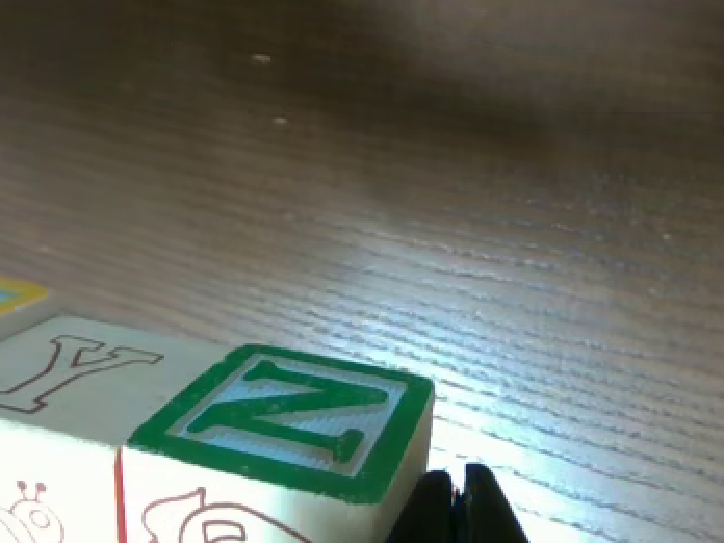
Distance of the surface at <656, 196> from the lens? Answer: Close to 6.2 in.
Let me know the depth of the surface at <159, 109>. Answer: Around 8.0 in.
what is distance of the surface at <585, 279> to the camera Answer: 6.5 in or so.
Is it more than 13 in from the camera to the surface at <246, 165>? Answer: no
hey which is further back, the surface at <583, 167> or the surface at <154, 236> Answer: The surface at <154, 236>, by depth.
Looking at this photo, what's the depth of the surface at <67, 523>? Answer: About 3.5 in.
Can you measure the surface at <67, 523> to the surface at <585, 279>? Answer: It comes to 4.9 in.
